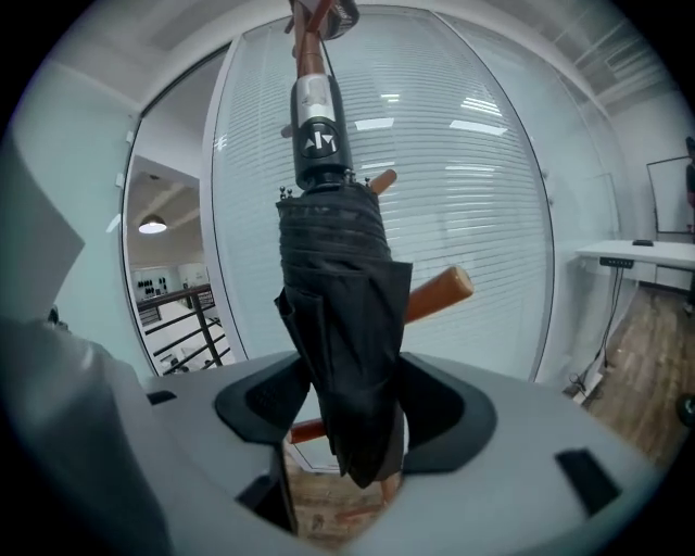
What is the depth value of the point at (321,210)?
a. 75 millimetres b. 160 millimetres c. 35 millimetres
a
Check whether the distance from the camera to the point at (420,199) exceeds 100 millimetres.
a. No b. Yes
b
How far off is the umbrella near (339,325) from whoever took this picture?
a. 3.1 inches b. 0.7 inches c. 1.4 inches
a
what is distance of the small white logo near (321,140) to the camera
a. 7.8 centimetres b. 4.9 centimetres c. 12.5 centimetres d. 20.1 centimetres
a
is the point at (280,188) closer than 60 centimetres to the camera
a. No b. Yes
b
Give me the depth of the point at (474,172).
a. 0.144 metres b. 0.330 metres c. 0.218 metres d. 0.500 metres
b
